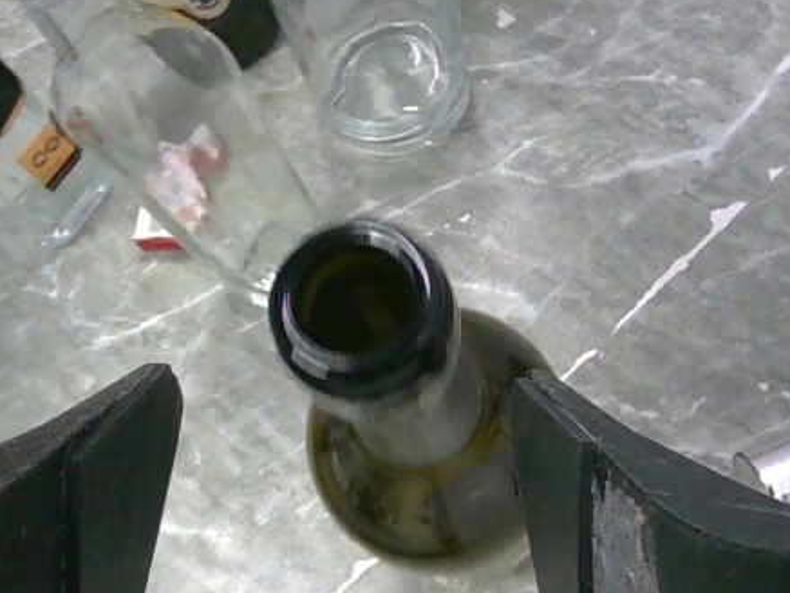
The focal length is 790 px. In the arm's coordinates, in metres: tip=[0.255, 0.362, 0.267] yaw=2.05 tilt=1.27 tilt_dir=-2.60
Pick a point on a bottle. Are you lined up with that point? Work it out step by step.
Bottle: pixel (409, 364)
Spot straight below the gripper: (343, 387)
Error right in the image ≈ 0.017 m
Error up in the image ≈ -0.007 m, ignoring height (the point only appears above the landing spot because of the viewpoint)
Image right, in the arm's axes = (cos(yaw), sin(yaw)) = (cos(2.05), sin(2.05)) = (-0.461, 0.887)
Image up, in the arm's axes = (-sin(yaw), cos(yaw)) = (-0.887, -0.461)
Move = error right · image right + error up · image up = 0.017 · (-0.461, 0.887) + (-0.007) · (-0.887, -0.461) = (-0.002, 0.018) m
Target = tip + move = (0.255, 0.362) + (-0.002, 0.018) = (0.253, 0.380) m
Distance to move = √((-0.002)² + 0.018²) = 0.018 m
Lined up (within 0.02 m)? 0.018 < 0.02, so yes
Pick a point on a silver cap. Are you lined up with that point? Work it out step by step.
Silver cap: pixel (783, 472)
Spot straight below the gripper: (343, 387)
Error right in the image ≈ 0.128 m
Error up in the image ≈ 0.009 m, ignoring height (the point only appears below the landing spot because of the viewpoint)
Image right, in the arm's axes = (cos(yaw), sin(yaw)) = (cos(2.05), sin(2.05)) = (-0.461, 0.887)
Image up, in the arm's axes = (-sin(yaw), cos(yaw)) = (-0.887, -0.461)
Move = error right · image right + error up · image up = 0.128 · (-0.461, 0.887) + 0.009 · (-0.887, -0.461) = (-0.067, 0.109) m
Target = tip + move = (0.255, 0.362) + (-0.067, 0.109) = (0.188, 0.471) m
Distance to move = √((-0.067)² + 0.109²) = 0.128 m
Lined up (within 0.02 m)? 0.128 ≥ 0.02, so no
